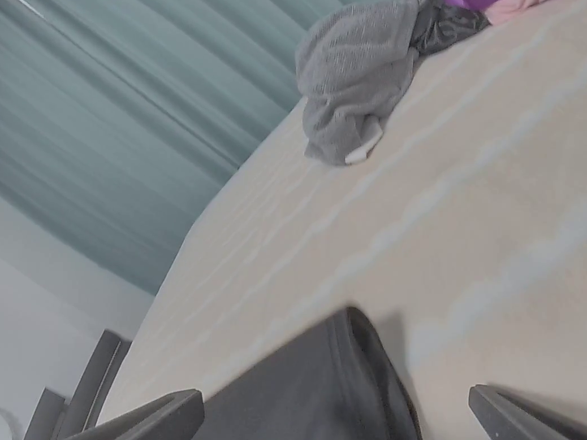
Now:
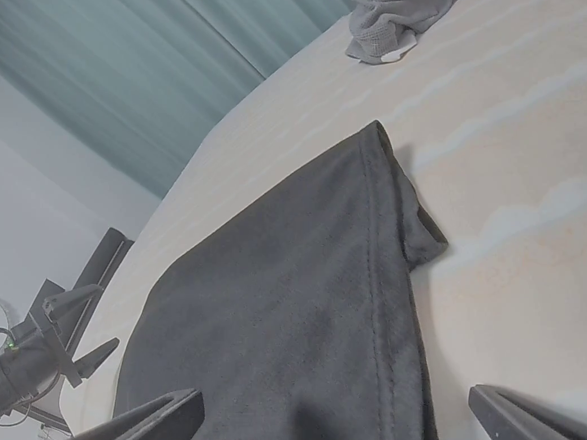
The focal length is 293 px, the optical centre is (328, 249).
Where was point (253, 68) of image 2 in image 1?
[222, 156]
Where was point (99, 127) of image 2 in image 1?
[81, 230]
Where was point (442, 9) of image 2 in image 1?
[404, 84]
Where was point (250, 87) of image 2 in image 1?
[220, 181]
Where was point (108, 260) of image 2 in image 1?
[107, 364]
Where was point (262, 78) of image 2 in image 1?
[231, 169]
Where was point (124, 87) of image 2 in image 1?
[100, 189]
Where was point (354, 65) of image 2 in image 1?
[317, 165]
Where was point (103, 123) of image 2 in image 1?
[85, 226]
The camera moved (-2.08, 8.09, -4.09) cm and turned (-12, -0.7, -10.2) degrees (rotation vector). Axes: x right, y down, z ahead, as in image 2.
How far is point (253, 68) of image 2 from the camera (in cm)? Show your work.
In image 1: (222, 156)
Lens distortion: too large to triangulate
Depth by eye: about 143.1 cm
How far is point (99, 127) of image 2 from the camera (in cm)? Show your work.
In image 1: (81, 230)
Lens distortion: too large to triangulate
Depth by eye: about 181.0 cm
